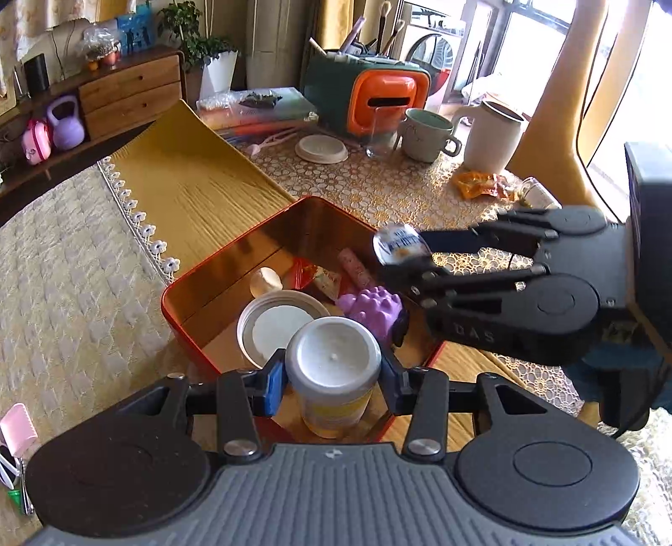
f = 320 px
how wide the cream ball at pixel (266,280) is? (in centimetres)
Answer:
2.7 cm
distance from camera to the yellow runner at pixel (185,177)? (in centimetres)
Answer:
39.9 cm
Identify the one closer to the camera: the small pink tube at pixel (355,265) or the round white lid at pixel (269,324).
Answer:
The round white lid
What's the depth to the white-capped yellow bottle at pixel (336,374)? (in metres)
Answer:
0.132 m
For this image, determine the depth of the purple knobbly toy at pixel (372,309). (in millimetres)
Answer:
236 mm
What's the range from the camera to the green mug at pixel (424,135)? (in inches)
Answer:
18.0 in
